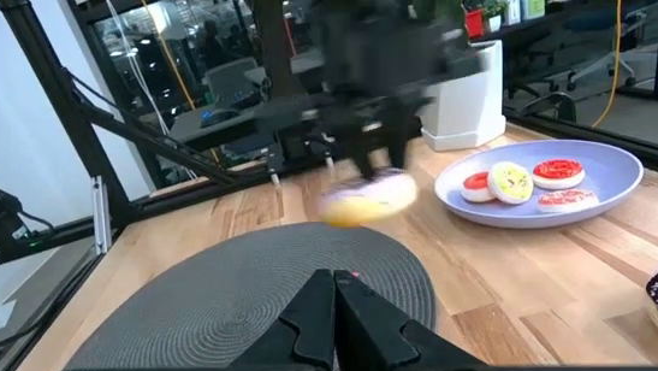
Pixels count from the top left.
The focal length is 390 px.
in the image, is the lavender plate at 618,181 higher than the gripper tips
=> yes
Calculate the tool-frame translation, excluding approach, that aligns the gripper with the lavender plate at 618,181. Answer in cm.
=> 30.6 centimetres right, 4.5 centimetres down
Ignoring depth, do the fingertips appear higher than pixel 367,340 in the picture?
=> yes
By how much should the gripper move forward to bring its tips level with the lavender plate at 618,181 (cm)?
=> 27.9 centimetres
